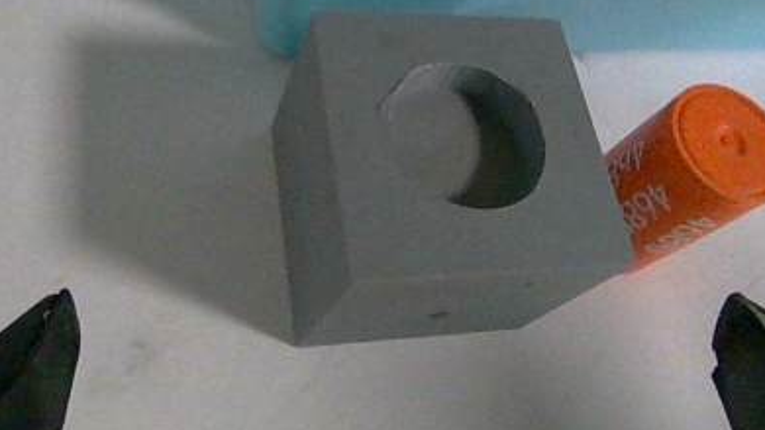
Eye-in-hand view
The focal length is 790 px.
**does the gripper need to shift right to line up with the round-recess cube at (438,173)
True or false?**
true

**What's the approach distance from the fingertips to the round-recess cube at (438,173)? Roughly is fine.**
approx. 12 cm

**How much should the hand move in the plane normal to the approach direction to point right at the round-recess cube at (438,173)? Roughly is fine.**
right: 3 cm, down: 6 cm

